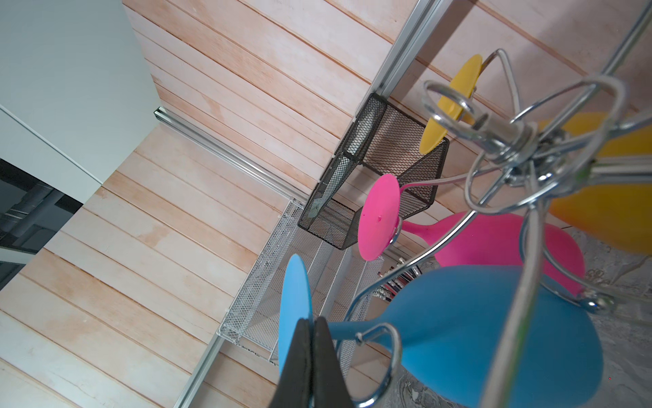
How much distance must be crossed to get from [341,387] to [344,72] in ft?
1.327

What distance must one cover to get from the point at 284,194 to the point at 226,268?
10.56 inches

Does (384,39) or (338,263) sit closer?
(384,39)

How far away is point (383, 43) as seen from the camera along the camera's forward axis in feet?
1.044

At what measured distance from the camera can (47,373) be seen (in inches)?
20.05

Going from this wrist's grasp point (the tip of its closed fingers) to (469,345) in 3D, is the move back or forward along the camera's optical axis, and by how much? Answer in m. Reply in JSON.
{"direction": "forward", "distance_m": 0.022}

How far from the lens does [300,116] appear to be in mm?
504

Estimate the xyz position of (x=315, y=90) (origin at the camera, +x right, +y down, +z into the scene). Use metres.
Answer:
(0.010, -0.195, 0.434)

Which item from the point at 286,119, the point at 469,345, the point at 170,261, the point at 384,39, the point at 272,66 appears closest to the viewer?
the point at 469,345

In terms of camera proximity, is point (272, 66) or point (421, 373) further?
point (272, 66)

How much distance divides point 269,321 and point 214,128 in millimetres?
545

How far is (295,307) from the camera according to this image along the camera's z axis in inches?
4.59

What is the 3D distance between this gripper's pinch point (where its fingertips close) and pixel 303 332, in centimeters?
1.4

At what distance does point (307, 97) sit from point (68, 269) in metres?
0.718

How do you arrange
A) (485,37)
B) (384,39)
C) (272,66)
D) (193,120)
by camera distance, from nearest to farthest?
(485,37) < (384,39) < (272,66) < (193,120)

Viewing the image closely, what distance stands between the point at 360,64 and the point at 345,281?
49.1 centimetres

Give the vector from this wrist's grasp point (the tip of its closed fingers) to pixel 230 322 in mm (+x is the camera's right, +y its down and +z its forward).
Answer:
(-182, 211, 429)

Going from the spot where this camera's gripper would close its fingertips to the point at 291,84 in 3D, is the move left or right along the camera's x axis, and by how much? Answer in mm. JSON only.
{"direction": "left", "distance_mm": 37}

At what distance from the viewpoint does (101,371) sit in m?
0.528

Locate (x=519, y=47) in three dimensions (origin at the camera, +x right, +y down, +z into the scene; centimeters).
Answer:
(23.5, -16.1, 25.5)

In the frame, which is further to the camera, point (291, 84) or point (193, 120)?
point (193, 120)

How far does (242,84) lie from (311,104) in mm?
172

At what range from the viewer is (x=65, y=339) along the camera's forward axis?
535 mm

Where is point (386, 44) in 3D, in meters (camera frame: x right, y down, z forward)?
(0.106, -0.204, 0.317)

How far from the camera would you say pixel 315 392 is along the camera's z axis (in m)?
0.060

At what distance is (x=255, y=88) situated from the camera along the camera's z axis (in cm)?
50.2

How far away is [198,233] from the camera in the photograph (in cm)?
66.7
